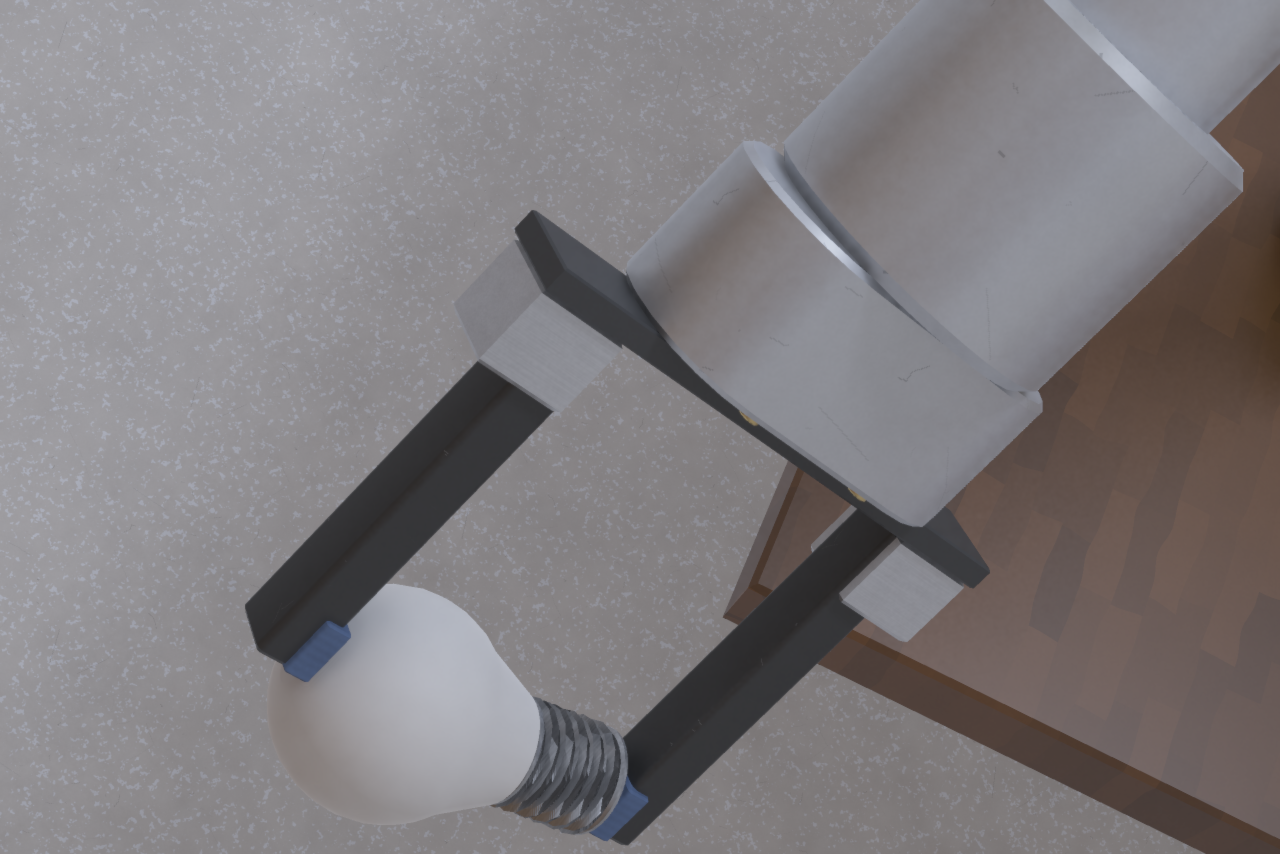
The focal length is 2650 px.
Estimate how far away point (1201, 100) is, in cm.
50.0
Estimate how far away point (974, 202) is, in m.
0.490
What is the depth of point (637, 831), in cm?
58.7
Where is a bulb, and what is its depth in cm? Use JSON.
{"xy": [437, 726], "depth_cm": 53.1}
